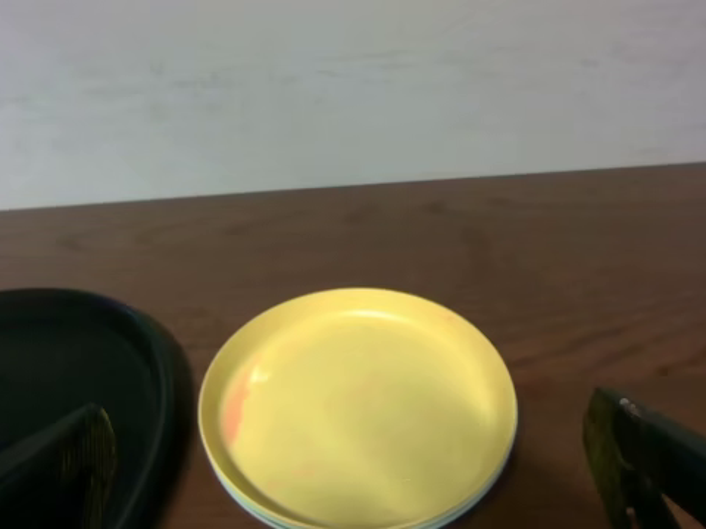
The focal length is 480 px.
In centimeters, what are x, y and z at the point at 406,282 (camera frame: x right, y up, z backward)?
(4.7, -1.6, -42.4)

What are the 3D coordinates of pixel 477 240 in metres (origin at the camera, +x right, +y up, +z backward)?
(0.123, 0.024, -0.479)

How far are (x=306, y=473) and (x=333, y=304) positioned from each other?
0.435ft

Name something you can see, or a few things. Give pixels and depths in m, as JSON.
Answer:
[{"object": "tray", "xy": [15, 366], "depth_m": 0.353}]

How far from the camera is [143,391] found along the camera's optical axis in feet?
1.06

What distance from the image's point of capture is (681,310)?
371mm

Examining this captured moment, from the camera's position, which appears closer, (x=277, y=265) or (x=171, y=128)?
(x=277, y=265)

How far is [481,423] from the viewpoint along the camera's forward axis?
283 millimetres

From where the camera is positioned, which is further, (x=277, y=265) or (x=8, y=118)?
(x=8, y=118)

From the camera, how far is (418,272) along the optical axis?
0.44 m

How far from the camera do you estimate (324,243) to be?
1.612 ft

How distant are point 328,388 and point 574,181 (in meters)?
0.43

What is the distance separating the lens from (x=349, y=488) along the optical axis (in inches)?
9.99

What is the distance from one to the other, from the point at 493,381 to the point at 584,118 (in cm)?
41.8

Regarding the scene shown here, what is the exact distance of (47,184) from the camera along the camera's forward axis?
59.7 centimetres

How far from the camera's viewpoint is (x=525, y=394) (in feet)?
1.02

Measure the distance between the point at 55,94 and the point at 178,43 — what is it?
16.3cm

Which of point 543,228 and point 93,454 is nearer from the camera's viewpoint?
point 93,454
